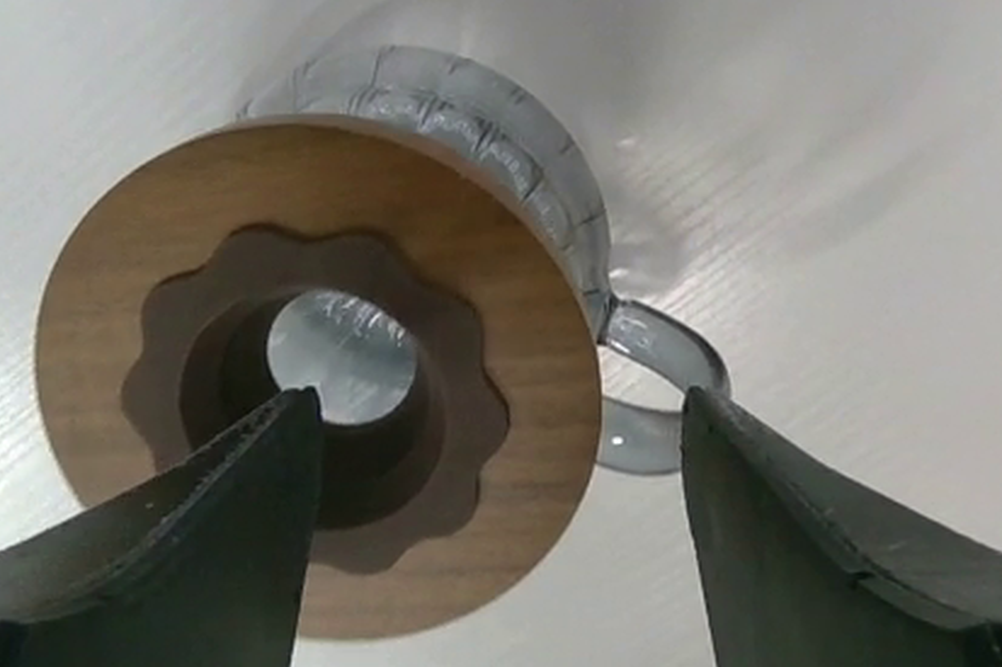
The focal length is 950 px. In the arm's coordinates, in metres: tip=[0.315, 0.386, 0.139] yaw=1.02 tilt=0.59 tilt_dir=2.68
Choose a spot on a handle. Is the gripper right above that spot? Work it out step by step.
Handle: at (636, 445)
Where the gripper would land: (503, 375)
Offset right in the picture ~ 0.025 m
Offset up in the picture ~ -0.028 m
Picture right, in the arm's axes = (cos(yaw), sin(yaw)) = (cos(1.02), sin(1.02)) = (0.523, 0.852)
Picture up, in the arm's axes = (-sin(yaw), cos(yaw)) = (-0.852, 0.523)
Move = offset right * picture right + offset up * picture up = 0.025 * (0.523, 0.852) + (-0.028) * (-0.852, 0.523) = (0.037, 0.007) m
Goal = tip + move = (0.315, 0.386) + (0.037, 0.007) = (0.352, 0.393) m
Length of the move = sqrt(0.037**2 + 0.007**2) = 0.038 m
Lined up (within 0.02 m)? 0.038 >= 0.02, so no
